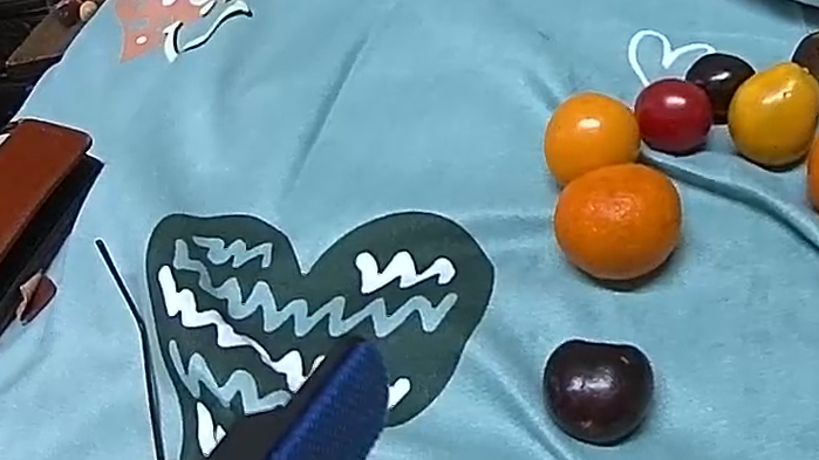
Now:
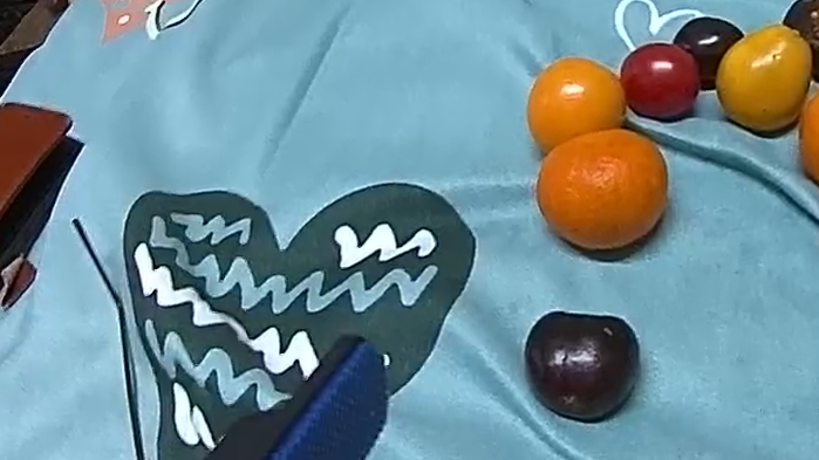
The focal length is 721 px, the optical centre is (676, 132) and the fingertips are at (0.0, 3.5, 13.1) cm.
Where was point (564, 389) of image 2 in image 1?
[581, 414]
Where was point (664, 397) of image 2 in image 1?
[676, 423]
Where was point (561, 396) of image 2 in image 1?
[578, 421]
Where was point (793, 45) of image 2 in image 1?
[803, 82]
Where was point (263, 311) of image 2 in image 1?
[285, 334]
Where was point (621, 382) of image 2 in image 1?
[636, 408]
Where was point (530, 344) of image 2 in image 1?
[548, 371]
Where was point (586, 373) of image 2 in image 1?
[602, 400]
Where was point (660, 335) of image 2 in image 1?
[671, 363]
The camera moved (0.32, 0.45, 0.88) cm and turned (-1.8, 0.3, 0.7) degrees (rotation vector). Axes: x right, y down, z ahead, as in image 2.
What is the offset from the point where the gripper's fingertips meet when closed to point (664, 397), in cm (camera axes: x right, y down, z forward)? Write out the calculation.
Same point in image 1: (676, 423)
Lens distortion: significant, but it mostly cancels in the depth
With the camera's turn undone = (676, 423) rotated by (1.8, -0.3, -0.7) degrees = (676, 397)
Parallax in x = 676 − 664 = 12 px
Pixels from centre = 676 − 676 = 0 px
Depth = (focal length × move right − pixels from centre × move ahead) ÷ parallax = (721 × 0.32 − 0 × 0.88) ÷ 12 = (230.72 − 0) ÷ 12 = 230.72 ÷ 12 = 19.2 cm
Right of the camera ≈ -0.3 cm
Down from the camera ≈ 7.4 cm
Offset = (right, down, depth) − fingertips = (-0.3, 7.4, 19.2) − (0.0, 3.5, 13.1) = (-0.3, 3.9, 6.1) cm
Would closing now pinch that exact spot? no
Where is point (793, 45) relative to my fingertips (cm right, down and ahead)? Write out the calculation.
Same point in image 1: (803, 82)
Lens distortion: too large to triangulate
Depth ≈ 27.5 cm
Right of the camera = (x − centre x) × depth ÷ focal length = (793 − 676) × 27.5 ÷ 721 = 4.5 cm
Down from the camera = (y − centre y) × depth ÷ focal length = (45 − 132) × 27.5 ÷ 721 = -3.3 cm
Offset = (right, down, depth) − fingertips = (4.5, -3.3, 27.5) − (0.0, 3.5, 13.1) = (4.5, -6.8, 14.4) cm
Would closing now pinch that exact spot? no
